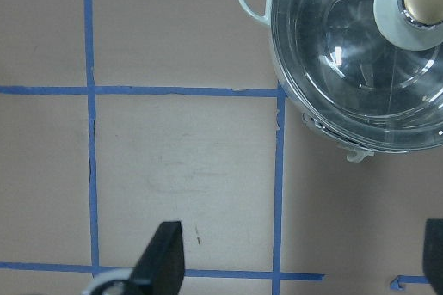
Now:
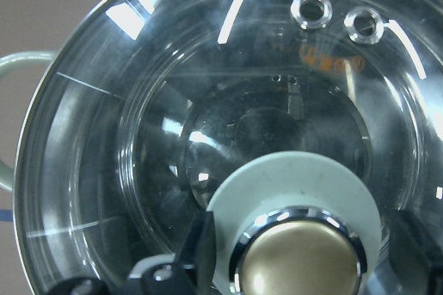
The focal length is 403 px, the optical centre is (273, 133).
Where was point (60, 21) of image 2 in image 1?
out of view
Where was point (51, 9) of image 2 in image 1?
out of view
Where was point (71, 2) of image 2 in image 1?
out of view
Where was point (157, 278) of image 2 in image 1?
on the gripper
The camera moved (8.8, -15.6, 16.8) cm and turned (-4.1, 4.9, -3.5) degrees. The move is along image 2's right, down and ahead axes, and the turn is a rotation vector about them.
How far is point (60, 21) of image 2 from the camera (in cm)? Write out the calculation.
Match in image 1: out of view, so can't triangulate
Estimated depth ≈ 29.2 cm
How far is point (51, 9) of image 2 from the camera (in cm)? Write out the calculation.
Match in image 1: out of view, so can't triangulate
Estimated depth ≈ 29.0 cm
